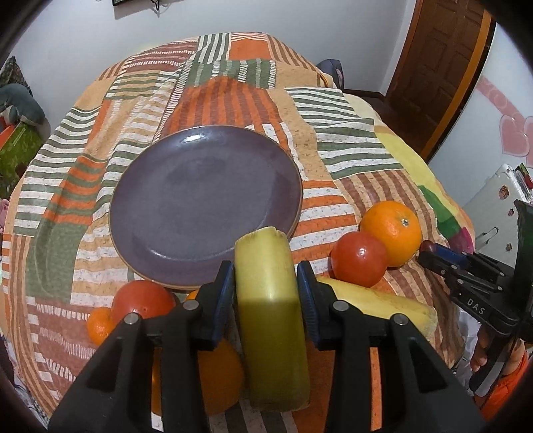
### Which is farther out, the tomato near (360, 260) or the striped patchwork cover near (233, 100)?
the striped patchwork cover

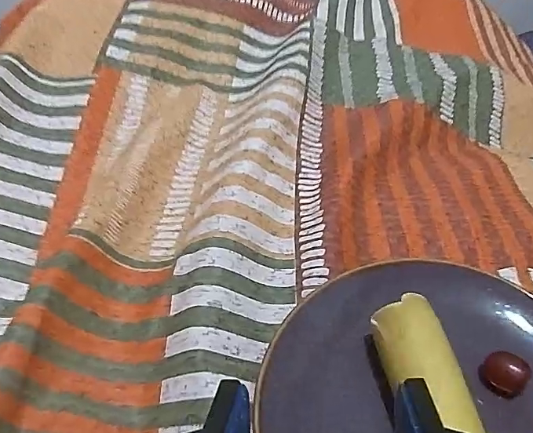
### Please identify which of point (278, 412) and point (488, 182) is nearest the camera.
point (278, 412)

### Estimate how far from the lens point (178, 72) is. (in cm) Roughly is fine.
41 cm

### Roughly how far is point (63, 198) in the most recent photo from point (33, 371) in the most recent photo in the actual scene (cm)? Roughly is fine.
14 cm

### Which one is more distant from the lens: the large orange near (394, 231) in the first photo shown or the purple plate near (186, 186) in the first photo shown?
the purple plate

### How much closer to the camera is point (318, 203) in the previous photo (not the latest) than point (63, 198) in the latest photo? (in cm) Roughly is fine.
11 cm

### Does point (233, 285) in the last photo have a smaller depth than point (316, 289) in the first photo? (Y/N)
N

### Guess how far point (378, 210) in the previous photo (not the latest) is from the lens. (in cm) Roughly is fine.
16 cm

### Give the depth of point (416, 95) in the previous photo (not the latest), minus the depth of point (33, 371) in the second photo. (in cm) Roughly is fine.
106 cm

